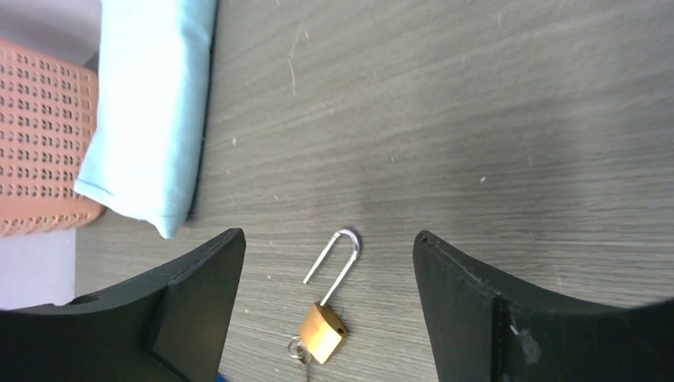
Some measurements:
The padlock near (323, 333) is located 10 cm from the end effector's fingertips.
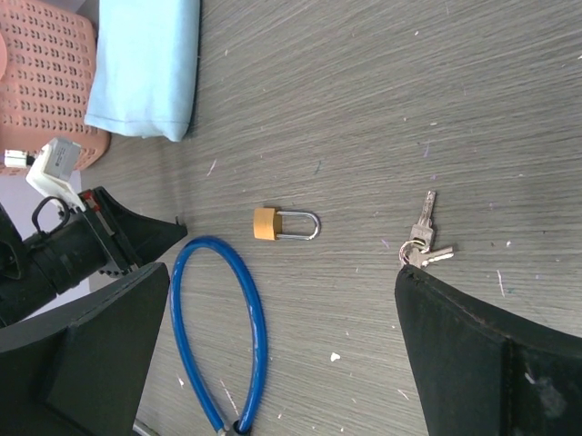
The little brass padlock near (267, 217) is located 22 cm from the end effector's fingertips.
